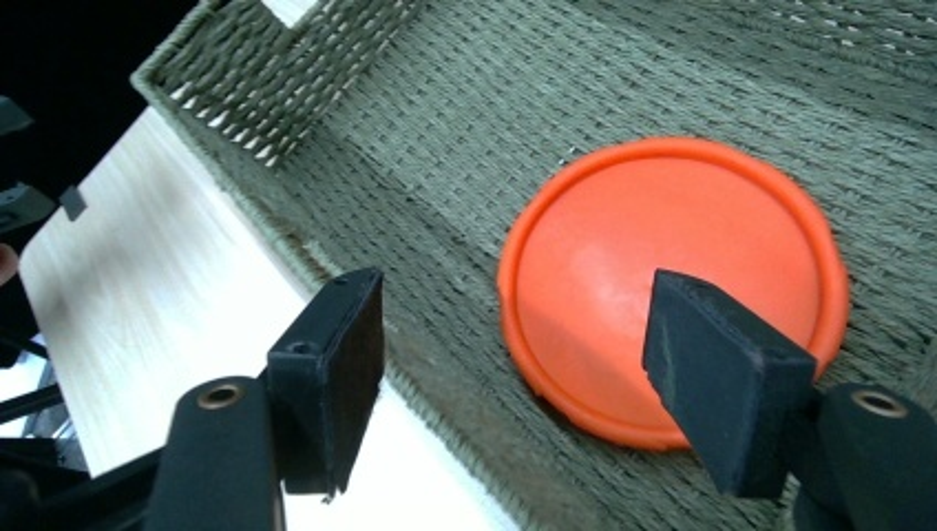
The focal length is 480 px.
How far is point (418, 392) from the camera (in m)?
0.136
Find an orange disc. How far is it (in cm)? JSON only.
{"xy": [668, 204], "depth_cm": 23.5}
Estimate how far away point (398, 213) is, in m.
0.318
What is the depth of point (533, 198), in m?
0.257
